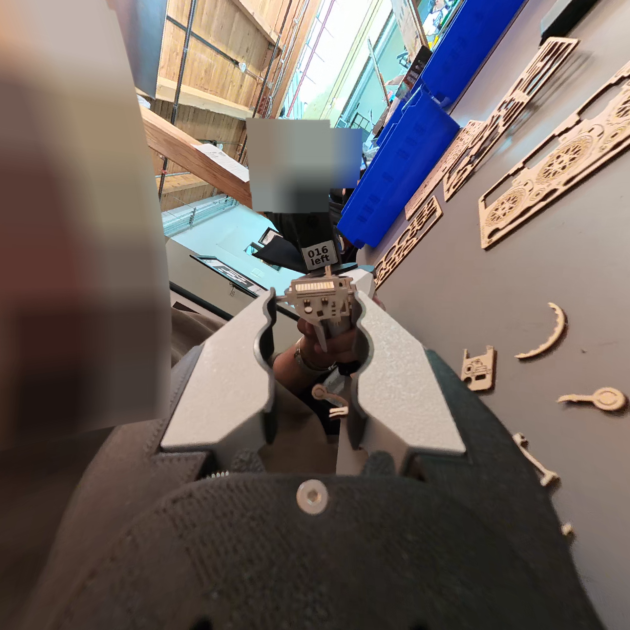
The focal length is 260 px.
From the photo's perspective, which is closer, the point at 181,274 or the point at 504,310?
the point at 504,310

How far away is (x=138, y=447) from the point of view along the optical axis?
2.44 inches

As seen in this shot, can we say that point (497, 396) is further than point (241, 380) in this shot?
Yes

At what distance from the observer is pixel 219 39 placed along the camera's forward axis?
147.02 inches

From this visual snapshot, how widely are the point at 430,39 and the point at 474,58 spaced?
5.155 metres

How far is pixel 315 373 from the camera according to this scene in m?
0.393

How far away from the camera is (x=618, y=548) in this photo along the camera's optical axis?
8.3 cm

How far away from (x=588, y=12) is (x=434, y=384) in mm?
470

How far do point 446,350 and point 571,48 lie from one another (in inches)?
12.03

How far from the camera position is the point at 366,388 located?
7.7 cm

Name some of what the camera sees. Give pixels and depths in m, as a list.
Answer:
- flat plate (479, 371): 0.163 m
- smaller wooden sub-assembly (318, 300): 0.139 m
- round-headed pin (600, 399): 0.104 m
- curved toothed strip (556, 335): 0.132 m

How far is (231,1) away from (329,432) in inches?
219.95

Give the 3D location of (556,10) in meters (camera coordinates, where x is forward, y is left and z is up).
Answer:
(0.303, -0.276, 0.349)

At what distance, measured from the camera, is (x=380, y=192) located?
1.791ft

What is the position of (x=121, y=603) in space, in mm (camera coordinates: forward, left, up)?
(38, 28, -42)

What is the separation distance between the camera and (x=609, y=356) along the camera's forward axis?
0.111 m

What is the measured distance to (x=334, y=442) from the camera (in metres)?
0.318

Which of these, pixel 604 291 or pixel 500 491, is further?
pixel 604 291
